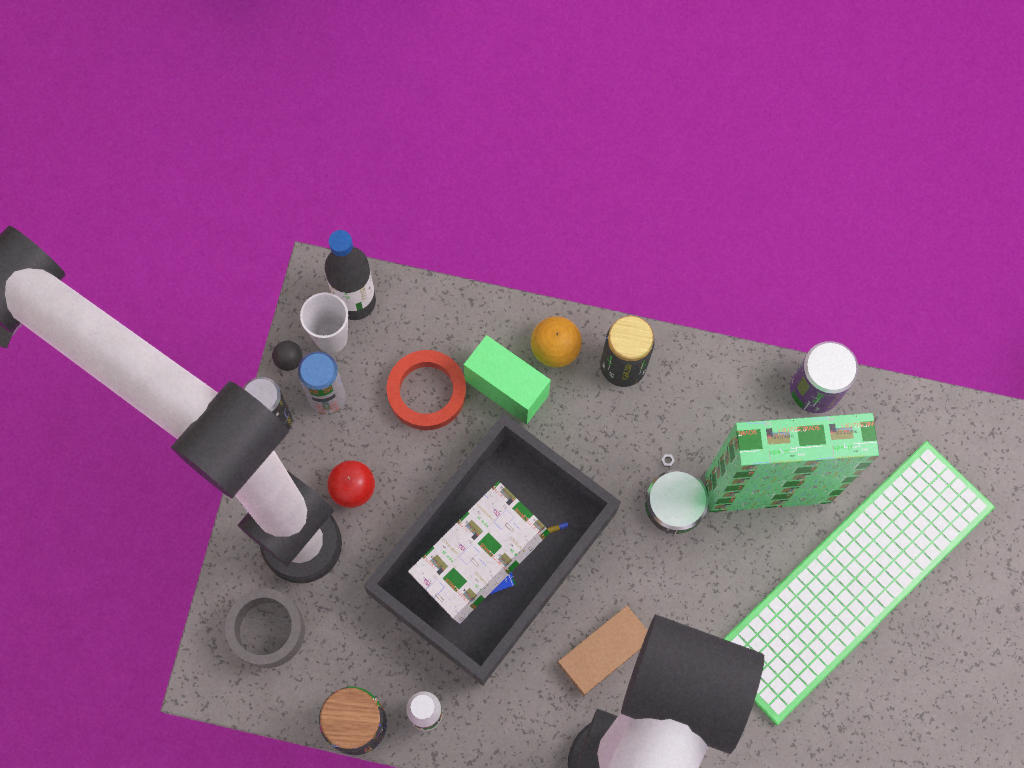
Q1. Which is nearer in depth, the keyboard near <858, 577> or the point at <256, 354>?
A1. It's the keyboard near <858, 577>.

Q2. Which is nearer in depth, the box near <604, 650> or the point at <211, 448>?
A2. It's the point at <211, 448>.

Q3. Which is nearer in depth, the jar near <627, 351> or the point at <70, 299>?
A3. It's the point at <70, 299>.

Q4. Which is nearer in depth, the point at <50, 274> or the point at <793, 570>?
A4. It's the point at <50, 274>.

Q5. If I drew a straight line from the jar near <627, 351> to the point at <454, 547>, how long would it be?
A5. roughly 0.35 m

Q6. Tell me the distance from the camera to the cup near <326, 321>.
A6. The depth is 2.18 m.

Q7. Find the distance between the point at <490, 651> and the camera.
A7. The camera is 2.06 m from the point at <490, 651>.

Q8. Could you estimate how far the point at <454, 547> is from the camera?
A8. Around 2.02 m.

